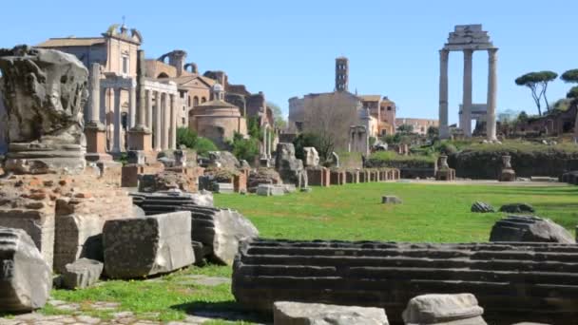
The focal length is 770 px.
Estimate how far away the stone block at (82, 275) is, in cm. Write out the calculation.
Opposite edges: (62, 273), (101, 273)
Real size ≈ 35.8 cm
Size in the image = 101 − 62 = 39 px
Distance from the camera = focal length × real size / size in the image = 770 × 35.8 / 39 = 706.8 cm
